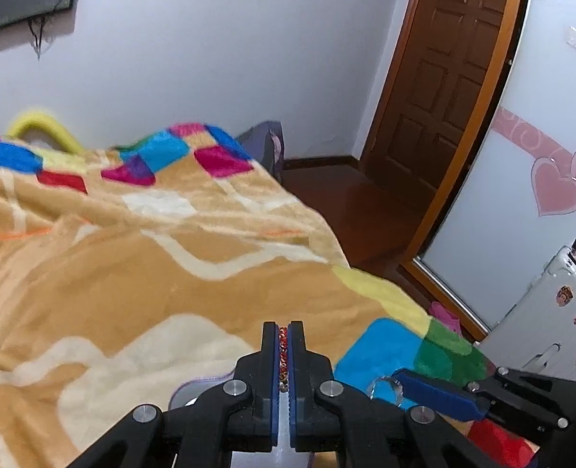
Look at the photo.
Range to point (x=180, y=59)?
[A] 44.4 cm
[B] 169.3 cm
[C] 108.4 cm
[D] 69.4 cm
C
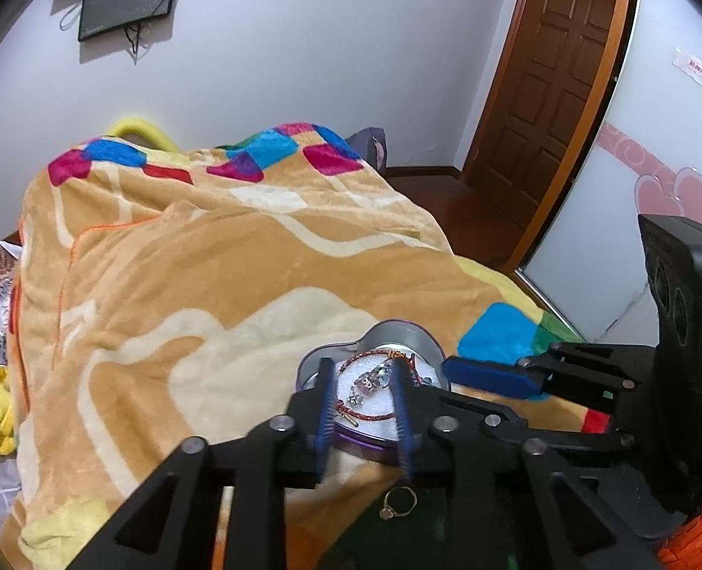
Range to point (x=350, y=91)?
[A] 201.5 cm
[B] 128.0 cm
B
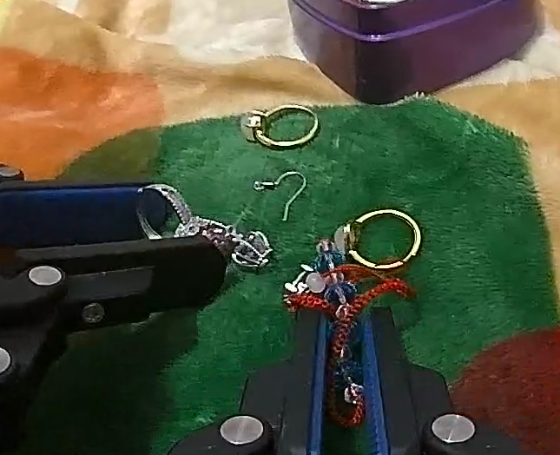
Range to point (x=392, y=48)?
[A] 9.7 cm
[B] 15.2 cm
B
